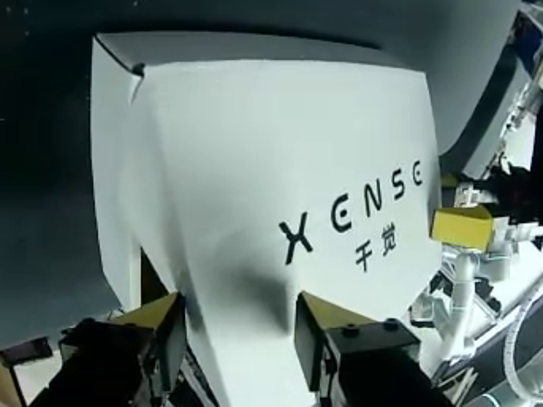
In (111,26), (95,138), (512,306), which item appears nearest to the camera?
(111,26)

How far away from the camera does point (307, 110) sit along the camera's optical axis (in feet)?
0.42

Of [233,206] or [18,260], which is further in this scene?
[18,260]

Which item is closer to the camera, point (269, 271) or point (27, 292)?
point (269, 271)

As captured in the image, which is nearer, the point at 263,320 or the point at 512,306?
the point at 263,320

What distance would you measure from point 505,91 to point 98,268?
3.812 feet

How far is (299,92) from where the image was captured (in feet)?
0.41

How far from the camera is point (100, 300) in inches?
7.82

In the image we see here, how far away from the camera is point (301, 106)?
0.412 ft

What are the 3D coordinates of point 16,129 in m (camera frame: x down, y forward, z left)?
(-0.027, 0.096, 0.095)

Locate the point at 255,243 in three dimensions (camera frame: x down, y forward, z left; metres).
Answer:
(0.014, 0.117, 0.005)

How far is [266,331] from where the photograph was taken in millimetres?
126

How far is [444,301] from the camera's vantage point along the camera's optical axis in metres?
1.55

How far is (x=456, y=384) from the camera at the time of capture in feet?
10.80

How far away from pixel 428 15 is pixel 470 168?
3.796ft

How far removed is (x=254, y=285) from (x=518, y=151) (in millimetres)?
4654

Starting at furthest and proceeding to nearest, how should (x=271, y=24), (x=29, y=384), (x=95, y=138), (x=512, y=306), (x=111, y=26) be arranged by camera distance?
(x=512, y=306), (x=29, y=384), (x=271, y=24), (x=95, y=138), (x=111, y=26)

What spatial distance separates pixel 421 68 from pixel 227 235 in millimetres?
285

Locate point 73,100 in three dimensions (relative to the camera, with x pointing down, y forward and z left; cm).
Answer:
(-3.9, 10.7, 7.5)

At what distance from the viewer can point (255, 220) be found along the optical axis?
11.6 centimetres

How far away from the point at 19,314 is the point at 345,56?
0.790ft

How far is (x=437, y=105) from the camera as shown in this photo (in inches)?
15.40

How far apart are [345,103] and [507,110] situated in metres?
1.33
